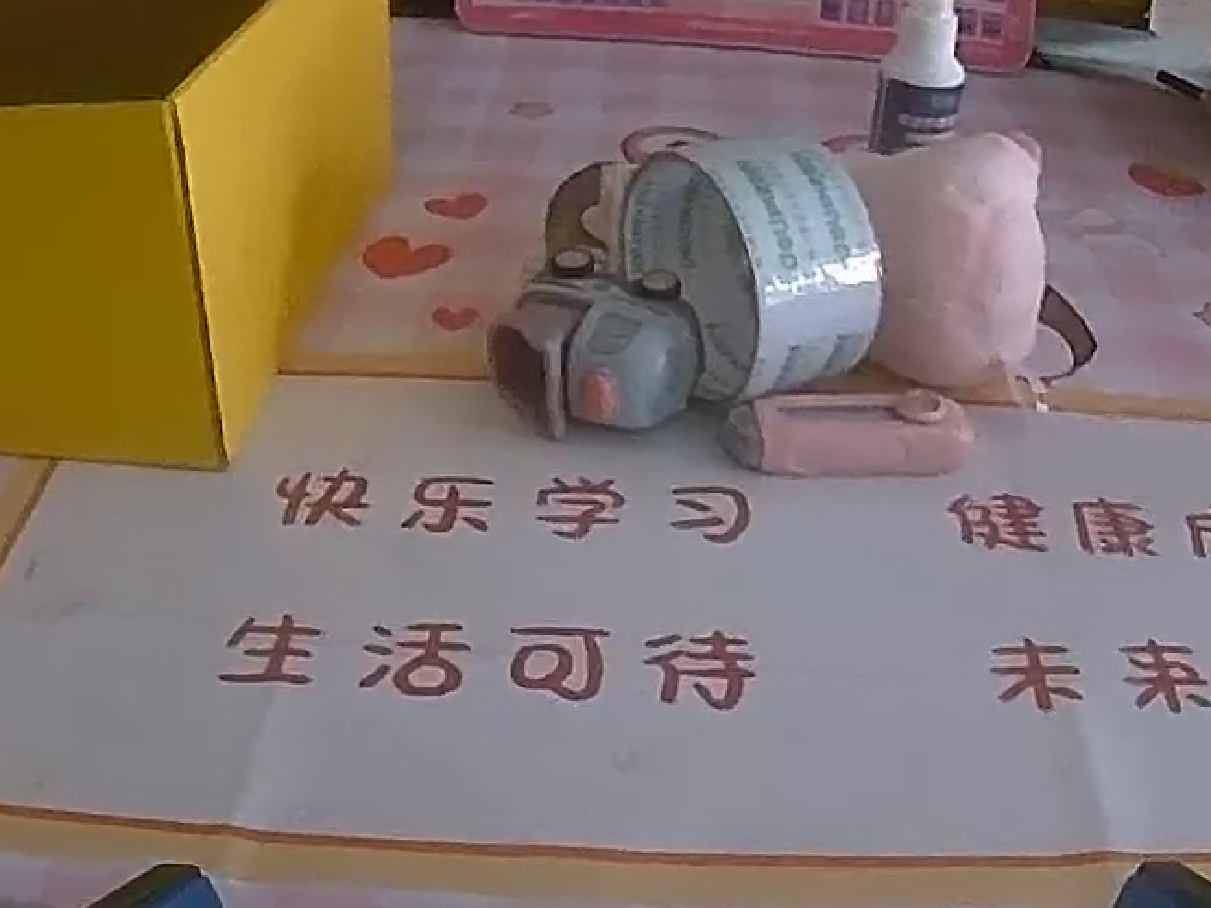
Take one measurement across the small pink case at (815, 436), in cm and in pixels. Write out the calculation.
Real size ≈ 7.7 cm
Endpoints: (724, 438), (973, 434)
Apparent size = √((973 - 724)² + (438 - 434)²) = 249 px
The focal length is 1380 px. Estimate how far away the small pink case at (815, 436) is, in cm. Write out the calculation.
Distance = focal length × real size / apparent size = 1380 × 7.7 / 249 = 42.7 cm
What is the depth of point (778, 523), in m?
0.396
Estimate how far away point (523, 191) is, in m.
0.556
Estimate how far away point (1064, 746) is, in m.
0.333
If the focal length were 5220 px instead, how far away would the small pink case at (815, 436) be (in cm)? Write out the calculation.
Distance = focal length × real size / apparent size = 5220 × 7.7 / 249 = 161.4 cm
